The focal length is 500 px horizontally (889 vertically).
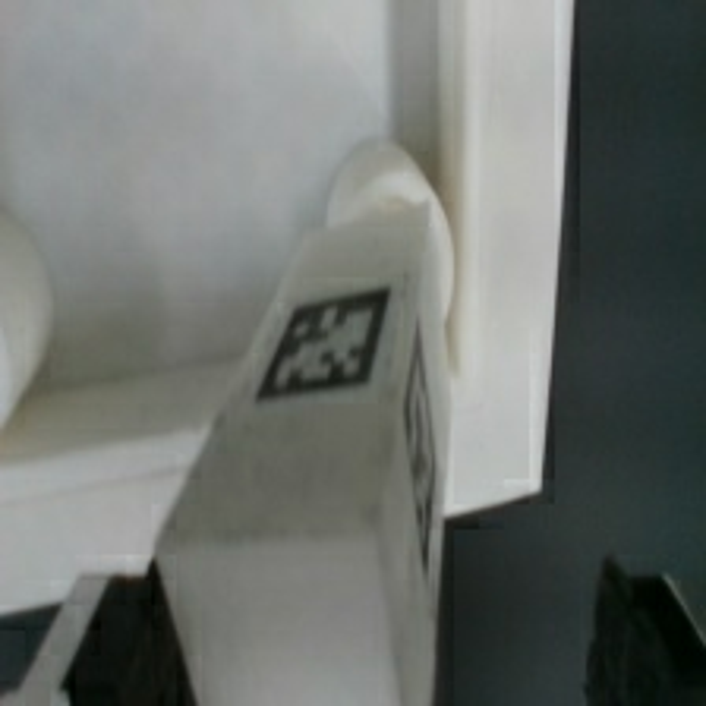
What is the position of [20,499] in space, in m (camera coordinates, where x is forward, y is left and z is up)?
(0.136, 0.092, -0.023)

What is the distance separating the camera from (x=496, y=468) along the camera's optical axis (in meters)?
0.152

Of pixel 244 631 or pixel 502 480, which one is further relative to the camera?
pixel 502 480

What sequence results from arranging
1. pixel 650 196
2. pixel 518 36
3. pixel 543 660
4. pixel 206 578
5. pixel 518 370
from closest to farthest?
pixel 206 578, pixel 518 36, pixel 518 370, pixel 650 196, pixel 543 660

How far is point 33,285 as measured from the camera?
0.480 feet

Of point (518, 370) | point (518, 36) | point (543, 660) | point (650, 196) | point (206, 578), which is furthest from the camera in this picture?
point (543, 660)

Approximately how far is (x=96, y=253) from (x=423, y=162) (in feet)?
0.326

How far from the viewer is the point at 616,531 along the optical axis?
0.650 ft

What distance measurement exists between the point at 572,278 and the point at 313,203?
3.55 inches

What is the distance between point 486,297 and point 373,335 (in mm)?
56

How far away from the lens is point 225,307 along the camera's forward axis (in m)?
0.157

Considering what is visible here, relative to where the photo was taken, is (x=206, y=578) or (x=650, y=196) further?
(x=650, y=196)

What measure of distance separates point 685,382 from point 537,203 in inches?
3.77

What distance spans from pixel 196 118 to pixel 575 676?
19.4 centimetres

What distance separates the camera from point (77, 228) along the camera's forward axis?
14.6 centimetres

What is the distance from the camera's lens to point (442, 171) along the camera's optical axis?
145 mm

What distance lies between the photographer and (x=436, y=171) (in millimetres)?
152

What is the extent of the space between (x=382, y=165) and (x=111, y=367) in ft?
0.301

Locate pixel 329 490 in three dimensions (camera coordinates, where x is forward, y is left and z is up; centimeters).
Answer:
(7.5, 0.4, -1.2)

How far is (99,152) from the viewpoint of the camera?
0.142 metres

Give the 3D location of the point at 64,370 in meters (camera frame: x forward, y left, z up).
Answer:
(0.155, 0.091, -0.004)

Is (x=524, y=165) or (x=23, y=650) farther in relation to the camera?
(x=23, y=650)

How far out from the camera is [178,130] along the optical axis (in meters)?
0.143
